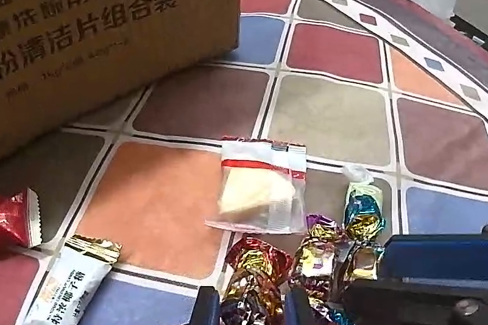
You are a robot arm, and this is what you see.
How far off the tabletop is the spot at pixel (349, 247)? Roughly 0.6 in
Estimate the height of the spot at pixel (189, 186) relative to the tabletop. Roughly 0.0 in
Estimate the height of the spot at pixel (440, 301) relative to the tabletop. Roughly 1.8 in
